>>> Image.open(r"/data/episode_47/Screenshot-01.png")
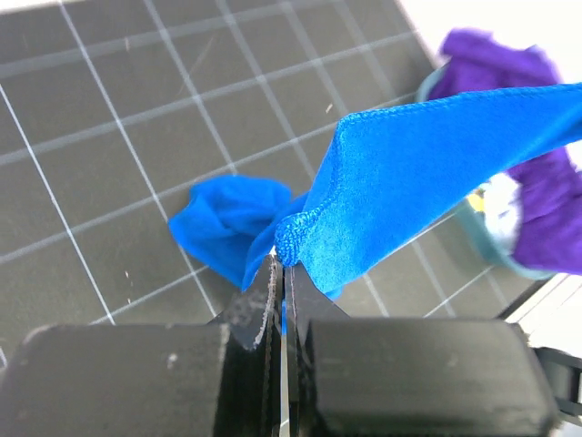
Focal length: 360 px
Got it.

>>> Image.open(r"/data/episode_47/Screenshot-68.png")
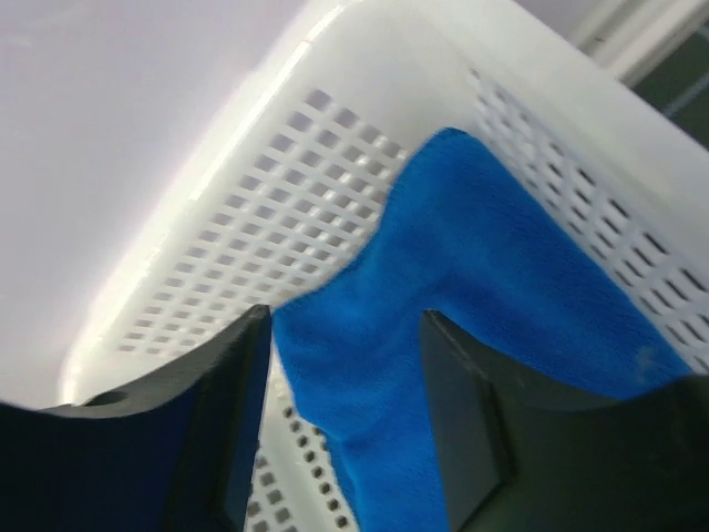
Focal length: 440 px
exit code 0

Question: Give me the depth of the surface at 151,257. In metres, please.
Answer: 0.180

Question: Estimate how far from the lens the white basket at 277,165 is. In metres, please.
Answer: 0.166

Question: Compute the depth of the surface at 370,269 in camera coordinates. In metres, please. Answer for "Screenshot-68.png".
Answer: 0.199

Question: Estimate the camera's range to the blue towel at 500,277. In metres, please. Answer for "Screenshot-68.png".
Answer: 0.154

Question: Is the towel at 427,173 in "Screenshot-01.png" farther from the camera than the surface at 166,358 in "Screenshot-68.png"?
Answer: no

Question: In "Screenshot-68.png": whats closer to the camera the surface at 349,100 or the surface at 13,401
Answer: surface at 349,100

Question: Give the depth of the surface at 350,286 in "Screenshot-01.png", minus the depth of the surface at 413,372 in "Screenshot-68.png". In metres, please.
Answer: 0.323

